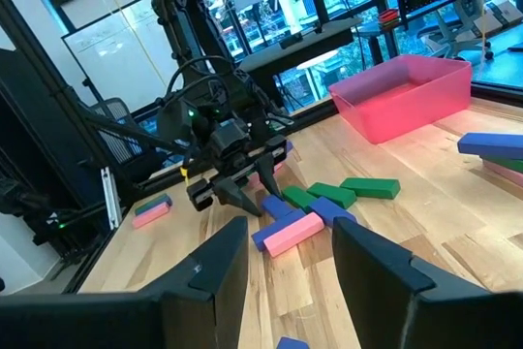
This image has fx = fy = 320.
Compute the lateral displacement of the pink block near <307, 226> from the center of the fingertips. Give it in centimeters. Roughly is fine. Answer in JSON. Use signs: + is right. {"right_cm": 4}
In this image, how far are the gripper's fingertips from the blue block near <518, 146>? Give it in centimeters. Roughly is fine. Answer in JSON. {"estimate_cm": 30}
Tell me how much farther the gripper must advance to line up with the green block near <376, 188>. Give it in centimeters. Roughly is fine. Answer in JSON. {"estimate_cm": 27}
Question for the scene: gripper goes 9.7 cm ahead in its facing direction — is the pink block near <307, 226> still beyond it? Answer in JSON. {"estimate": true}
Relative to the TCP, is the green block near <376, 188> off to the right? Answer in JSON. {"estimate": true}
